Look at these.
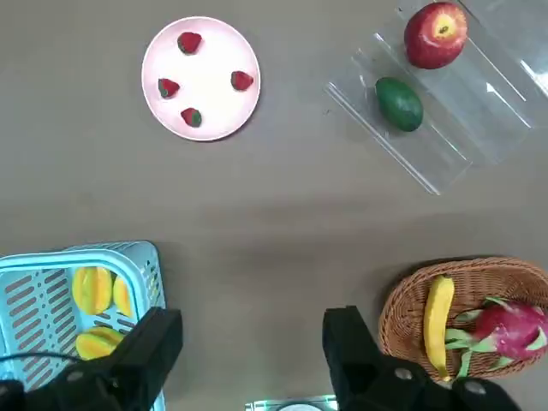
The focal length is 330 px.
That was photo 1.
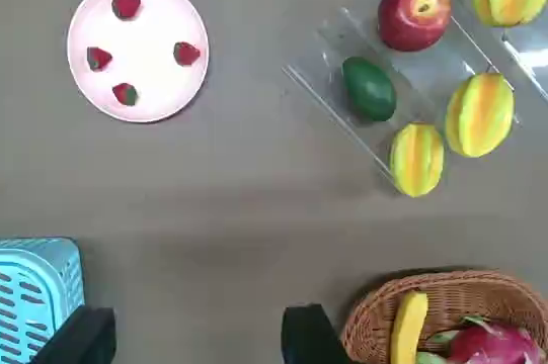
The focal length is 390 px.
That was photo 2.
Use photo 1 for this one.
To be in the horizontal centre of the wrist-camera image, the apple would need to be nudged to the left.
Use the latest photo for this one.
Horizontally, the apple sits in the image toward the right.
